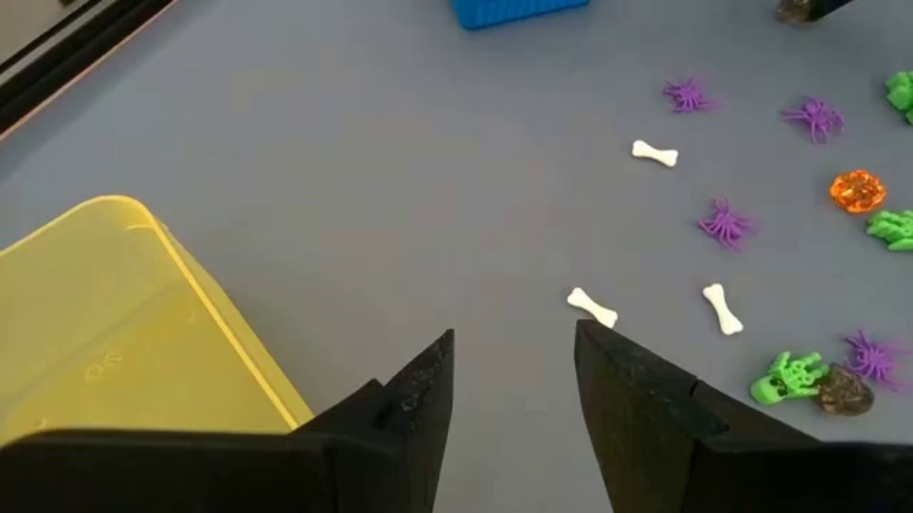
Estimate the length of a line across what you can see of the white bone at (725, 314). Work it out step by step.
Actual span ~ 2.5 cm
Opposite edges: (710, 285), (734, 332)
Apparent span = sqrt((734 - 710)**2 + (332 - 285)**2) = 53 px
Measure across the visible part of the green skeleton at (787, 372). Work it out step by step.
Actual span ~ 2.0 cm
Opposite edges: (783, 352), (793, 397)
Apparent span = sqrt((793 - 783)**2 + (397 - 352)**2) = 46 px
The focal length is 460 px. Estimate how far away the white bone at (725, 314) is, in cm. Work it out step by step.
Depth = focal length * actual span / apparent span = 460 * 2.5 / 53 = 21.7 cm
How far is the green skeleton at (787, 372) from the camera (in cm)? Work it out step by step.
Depth = focal length * actual span / apparent span = 460 * 2.0 / 46 = 20.0 cm
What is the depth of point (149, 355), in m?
0.21
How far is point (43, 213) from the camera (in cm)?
24.3
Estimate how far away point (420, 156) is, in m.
0.26
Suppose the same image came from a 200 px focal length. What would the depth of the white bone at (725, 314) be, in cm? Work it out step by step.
Depth = focal length * actual span / apparent span = 200 * 2.5 / 53 = 9.4 cm
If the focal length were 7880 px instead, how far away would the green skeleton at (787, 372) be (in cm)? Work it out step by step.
Depth = focal length * actual span / apparent span = 7880 * 2.0 / 46 = 342.6 cm
